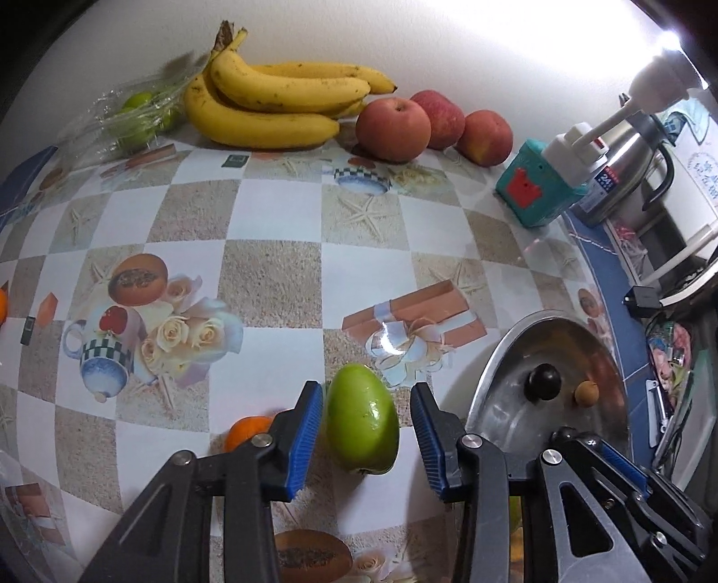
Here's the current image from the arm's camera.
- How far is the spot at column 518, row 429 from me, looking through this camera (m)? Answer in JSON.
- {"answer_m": 0.169}
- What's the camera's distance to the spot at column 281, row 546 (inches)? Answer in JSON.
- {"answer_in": 4.2}
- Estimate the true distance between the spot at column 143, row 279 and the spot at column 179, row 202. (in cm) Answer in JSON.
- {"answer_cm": 6.9}
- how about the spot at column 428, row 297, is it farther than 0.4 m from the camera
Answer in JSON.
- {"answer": false}
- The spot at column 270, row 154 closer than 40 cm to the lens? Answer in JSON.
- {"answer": true}
